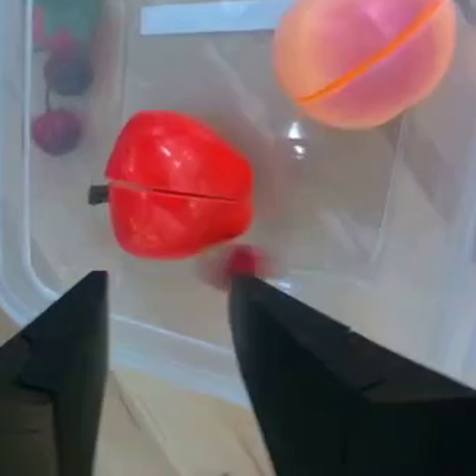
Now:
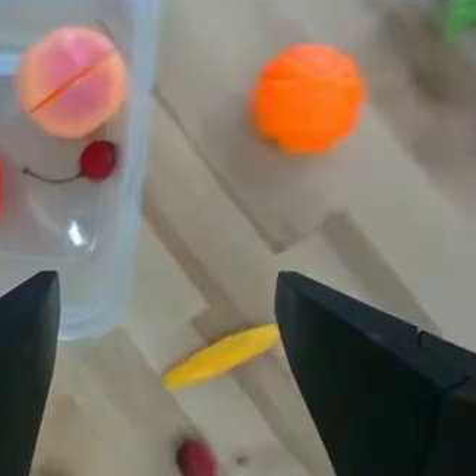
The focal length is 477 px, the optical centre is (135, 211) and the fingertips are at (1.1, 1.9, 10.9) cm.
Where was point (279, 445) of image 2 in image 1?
out of view
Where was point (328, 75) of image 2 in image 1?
out of view
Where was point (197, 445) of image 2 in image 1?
out of view
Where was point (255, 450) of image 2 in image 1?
out of view
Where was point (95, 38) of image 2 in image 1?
out of view
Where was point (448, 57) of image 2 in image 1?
out of view
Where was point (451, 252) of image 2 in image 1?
out of view
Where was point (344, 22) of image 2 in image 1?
out of view
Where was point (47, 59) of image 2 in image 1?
[328, 24]
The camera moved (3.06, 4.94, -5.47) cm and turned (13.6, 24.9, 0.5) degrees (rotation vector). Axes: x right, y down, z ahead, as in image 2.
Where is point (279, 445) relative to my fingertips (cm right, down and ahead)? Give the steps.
Match in image 1: out of view, so can't triangulate
Estimated depth ≈ 24.5 cm
Right of the camera ≈ 7.5 cm
Down from the camera ≈ 12.2 cm
From the fingertips = (right, down, depth) - fingertips = (7.5, 12.2, 24.5) - (1.1, 1.9, 10.9) = (6.4, 10.3, 13.6) cm
Between the fingers? no
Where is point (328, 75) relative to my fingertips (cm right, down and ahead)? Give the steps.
Match in image 1: out of view, so can't triangulate
Estimated depth ≈ 22.0 cm
Right of the camera = (x - centre x) * depth / focal length = (328 - 135) * 22.0 / 477 = 8.9 cm
Down from the camera = (y - centre y) * depth / focal length = (75 - 211) * 22.0 / 477 = -6.3 cm
From the fingertips = (right, down, depth) - fingertips = (8.9, -6.3, 22.0) - (1.1, 1.9, 10.9) = (7.8, -8.2, 11.1) cm
Between the fingers? no
